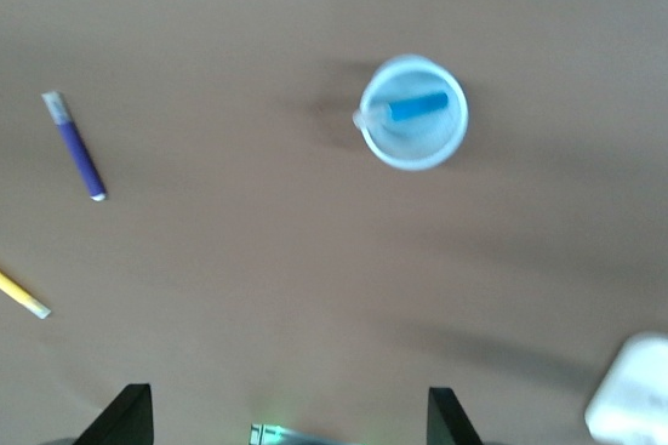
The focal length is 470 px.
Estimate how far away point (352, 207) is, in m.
0.547
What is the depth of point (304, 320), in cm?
62.2
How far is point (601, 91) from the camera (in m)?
0.460
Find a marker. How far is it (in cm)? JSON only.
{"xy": [53, 101], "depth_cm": 53.1}
